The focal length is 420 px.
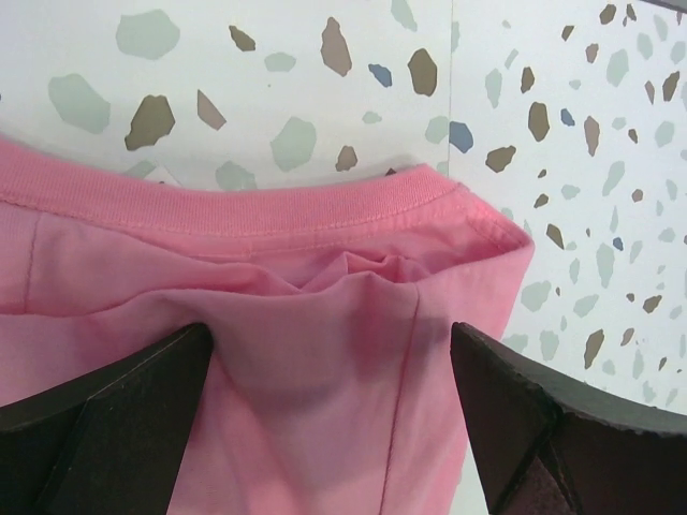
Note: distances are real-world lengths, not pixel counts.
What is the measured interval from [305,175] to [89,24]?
8.1 cm

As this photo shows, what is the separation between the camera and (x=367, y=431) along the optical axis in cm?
15.9

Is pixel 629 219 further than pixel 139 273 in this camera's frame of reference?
Yes

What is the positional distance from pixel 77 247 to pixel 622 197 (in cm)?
26.8

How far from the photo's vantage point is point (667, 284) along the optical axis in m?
0.27

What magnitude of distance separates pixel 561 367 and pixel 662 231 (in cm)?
11.3

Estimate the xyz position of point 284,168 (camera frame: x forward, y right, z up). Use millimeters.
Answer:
(157, -25, 34)

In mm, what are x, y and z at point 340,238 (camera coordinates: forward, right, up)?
(161, -4, 9)

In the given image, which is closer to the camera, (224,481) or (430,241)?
(224,481)

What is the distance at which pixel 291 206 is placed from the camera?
0.15 meters

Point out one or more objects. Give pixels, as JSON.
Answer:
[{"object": "collar band", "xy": [322, 209]}]

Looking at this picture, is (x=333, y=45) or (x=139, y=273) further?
(x=333, y=45)

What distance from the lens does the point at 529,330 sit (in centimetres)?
22.3

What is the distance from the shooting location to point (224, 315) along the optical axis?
0.448ft

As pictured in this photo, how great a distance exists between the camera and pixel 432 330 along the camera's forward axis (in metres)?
0.16

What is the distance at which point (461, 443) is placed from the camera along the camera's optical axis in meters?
0.18

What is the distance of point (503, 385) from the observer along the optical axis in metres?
0.10

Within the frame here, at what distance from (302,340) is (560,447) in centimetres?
9.1
